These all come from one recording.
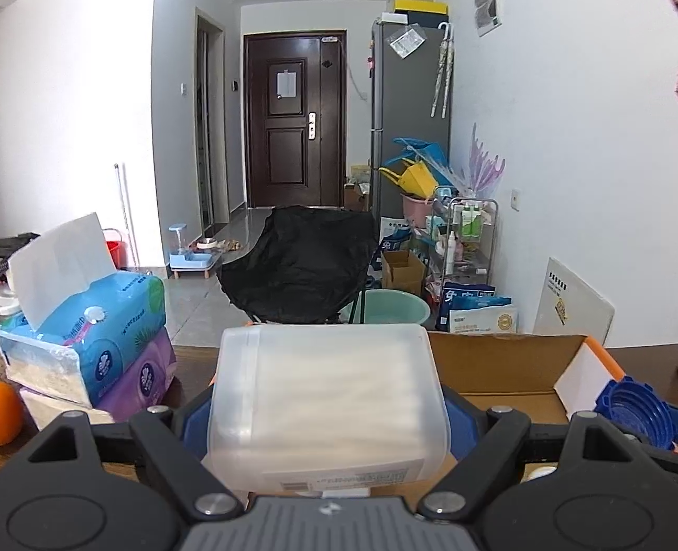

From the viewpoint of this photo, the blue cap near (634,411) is 0.16 meters away.
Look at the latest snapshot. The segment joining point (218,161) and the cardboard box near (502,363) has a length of 3.76 meters.
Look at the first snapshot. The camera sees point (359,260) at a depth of 1.47 meters.
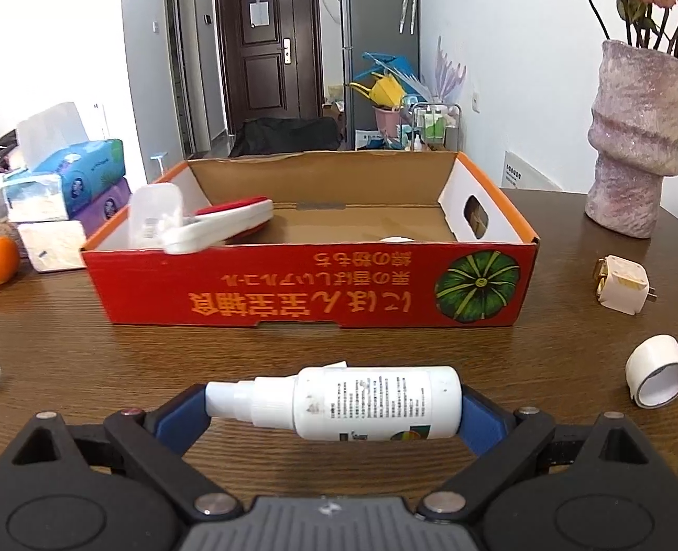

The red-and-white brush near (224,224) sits 0.27 meters from the camera.
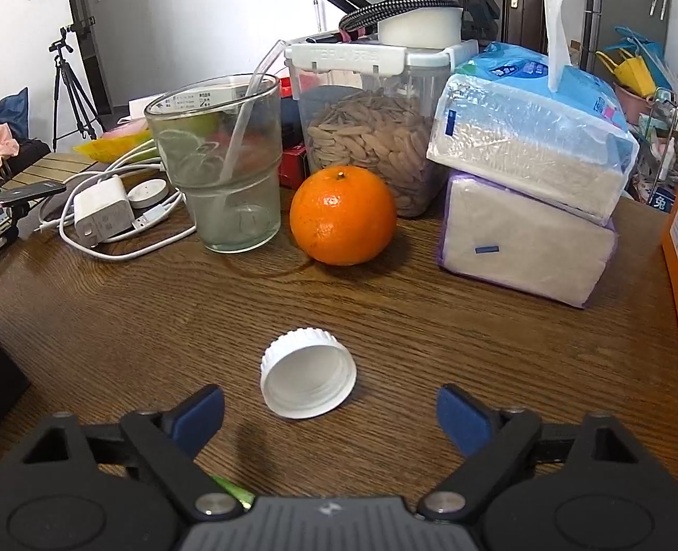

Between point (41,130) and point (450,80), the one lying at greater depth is point (41,130).
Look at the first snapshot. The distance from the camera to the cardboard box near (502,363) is 0.34 meters.
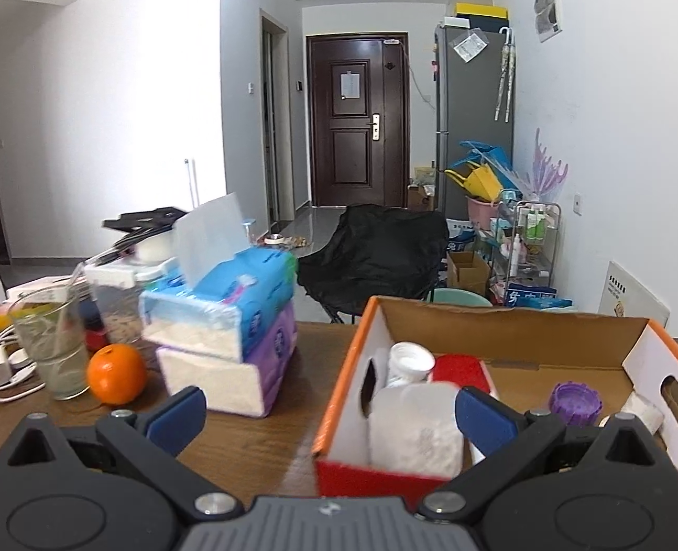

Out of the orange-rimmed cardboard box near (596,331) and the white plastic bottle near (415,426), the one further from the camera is the orange-rimmed cardboard box.
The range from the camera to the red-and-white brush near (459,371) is 0.32 meters.
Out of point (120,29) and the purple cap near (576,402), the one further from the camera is point (120,29).
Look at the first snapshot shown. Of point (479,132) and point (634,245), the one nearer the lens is point (634,245).
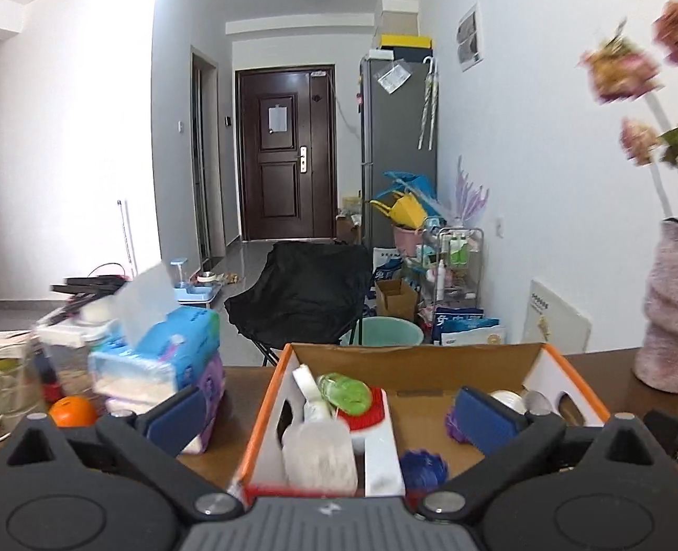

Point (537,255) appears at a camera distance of 1.39 meters.
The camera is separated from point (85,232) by 2.44 meters.
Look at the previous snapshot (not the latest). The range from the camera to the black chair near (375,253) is 1.64 meters.
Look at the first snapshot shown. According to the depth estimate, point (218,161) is 3.64 meters from the camera.
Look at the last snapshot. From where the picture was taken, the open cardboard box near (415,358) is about 0.46 meters away.
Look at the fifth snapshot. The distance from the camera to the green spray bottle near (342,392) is 0.36 meters.
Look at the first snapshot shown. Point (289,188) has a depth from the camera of 4.53 meters.
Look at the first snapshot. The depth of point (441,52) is 2.42 meters.
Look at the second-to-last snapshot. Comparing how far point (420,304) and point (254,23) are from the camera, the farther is point (254,23).
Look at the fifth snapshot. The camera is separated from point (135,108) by 2.22 meters.
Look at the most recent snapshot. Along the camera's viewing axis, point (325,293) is 1.67 meters out.
